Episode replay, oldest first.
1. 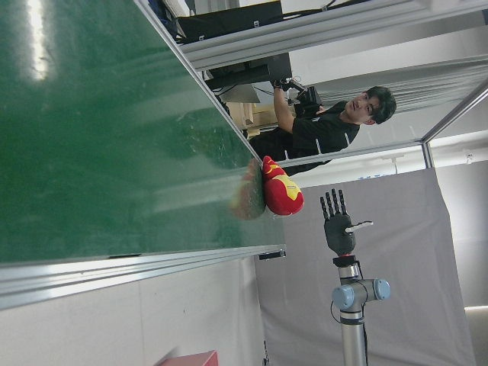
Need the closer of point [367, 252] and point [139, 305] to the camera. Point [139, 305]
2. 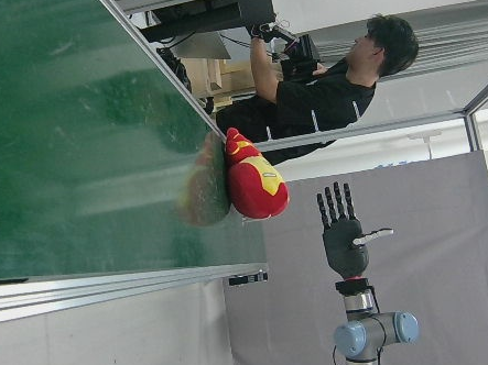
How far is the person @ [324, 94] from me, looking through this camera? 1912 mm
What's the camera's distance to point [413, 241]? 1720 mm
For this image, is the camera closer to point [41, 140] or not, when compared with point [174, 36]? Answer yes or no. Yes
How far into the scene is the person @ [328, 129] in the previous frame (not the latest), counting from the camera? 1897 mm
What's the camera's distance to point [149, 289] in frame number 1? 716 mm
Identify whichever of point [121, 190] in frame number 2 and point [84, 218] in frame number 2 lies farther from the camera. Point [121, 190] in frame number 2
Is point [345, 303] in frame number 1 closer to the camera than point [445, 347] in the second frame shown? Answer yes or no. Yes
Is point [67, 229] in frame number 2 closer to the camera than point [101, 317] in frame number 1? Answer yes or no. Yes
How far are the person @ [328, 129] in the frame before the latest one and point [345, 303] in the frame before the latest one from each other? 1003 mm
